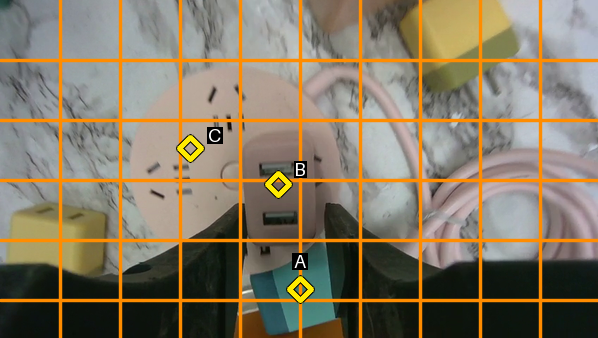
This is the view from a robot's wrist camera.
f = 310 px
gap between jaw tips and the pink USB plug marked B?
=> 4.0 centimeters
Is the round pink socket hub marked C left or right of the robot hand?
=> Left
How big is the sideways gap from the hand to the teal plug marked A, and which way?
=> Right: 0.6 centimeters
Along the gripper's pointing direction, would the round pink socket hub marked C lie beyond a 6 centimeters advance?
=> No
